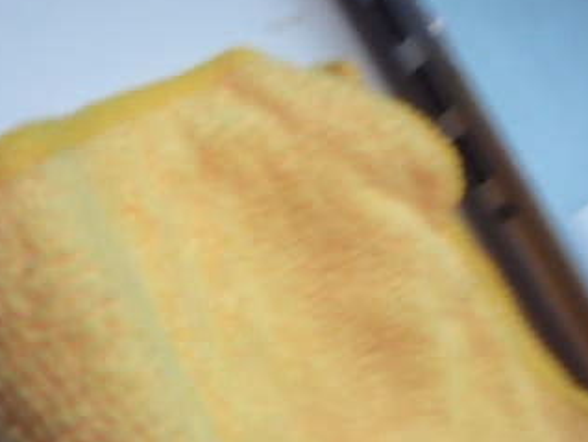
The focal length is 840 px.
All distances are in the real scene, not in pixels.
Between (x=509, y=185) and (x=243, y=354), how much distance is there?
0.360 feet

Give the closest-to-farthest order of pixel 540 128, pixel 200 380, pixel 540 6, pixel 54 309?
pixel 54 309
pixel 200 380
pixel 540 128
pixel 540 6

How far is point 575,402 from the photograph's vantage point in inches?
6.49

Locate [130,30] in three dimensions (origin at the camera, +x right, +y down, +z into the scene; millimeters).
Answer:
(-35, -41, 186)

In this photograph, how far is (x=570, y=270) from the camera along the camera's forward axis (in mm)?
209

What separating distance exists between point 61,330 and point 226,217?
0.161 ft

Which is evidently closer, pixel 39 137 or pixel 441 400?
pixel 39 137

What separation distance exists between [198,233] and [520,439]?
0.072m

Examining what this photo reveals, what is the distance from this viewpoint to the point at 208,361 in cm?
11.8

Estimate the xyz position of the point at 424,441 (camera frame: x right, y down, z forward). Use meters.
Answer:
(0.023, 0.038, 0.143)

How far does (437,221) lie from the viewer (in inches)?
6.12

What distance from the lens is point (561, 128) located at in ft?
0.737

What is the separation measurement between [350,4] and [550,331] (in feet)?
0.334

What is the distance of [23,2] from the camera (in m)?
0.174

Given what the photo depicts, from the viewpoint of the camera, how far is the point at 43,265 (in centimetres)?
9.0

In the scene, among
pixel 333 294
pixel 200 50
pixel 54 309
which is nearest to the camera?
pixel 54 309

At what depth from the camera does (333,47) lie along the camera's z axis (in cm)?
22.0

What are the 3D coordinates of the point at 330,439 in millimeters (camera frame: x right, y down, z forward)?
(6, 35, 133)

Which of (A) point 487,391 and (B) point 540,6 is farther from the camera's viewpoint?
(B) point 540,6

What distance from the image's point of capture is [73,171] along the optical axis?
10.7 cm

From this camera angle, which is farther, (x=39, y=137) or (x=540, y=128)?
(x=540, y=128)

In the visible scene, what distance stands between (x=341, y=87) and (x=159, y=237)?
46 millimetres
